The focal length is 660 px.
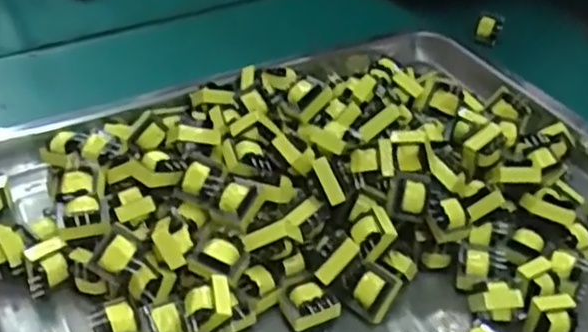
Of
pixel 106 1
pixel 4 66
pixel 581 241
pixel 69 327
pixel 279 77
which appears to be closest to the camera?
pixel 69 327

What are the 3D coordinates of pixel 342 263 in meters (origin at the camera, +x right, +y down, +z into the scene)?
(0.023, 0.047, 0.321)

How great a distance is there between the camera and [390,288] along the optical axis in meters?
0.323

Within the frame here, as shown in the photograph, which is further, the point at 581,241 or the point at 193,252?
the point at 581,241

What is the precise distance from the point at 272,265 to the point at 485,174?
0.440 feet

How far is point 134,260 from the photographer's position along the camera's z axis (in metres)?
0.316

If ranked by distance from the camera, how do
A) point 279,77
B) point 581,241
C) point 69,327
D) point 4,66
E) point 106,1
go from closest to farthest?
point 69,327
point 581,241
point 279,77
point 4,66
point 106,1

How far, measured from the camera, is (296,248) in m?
0.337

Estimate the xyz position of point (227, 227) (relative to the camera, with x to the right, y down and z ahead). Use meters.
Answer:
(-0.032, 0.030, 0.325)

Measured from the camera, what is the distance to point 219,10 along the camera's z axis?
59.3cm

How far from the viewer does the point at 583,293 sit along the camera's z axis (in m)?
0.349

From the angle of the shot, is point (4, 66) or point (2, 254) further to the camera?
point (4, 66)

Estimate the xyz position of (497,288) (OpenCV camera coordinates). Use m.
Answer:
(0.099, 0.060, 0.322)

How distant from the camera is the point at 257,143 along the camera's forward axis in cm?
36.5

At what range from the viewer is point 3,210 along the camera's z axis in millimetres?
376

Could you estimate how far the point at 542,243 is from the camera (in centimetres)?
35.9

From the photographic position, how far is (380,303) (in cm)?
32.1

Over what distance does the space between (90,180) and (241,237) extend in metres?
0.087

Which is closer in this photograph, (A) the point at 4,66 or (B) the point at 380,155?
(B) the point at 380,155

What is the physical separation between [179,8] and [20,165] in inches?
9.39

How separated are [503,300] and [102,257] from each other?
0.191 m

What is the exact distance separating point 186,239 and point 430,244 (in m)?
0.128

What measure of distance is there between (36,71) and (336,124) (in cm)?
26.3
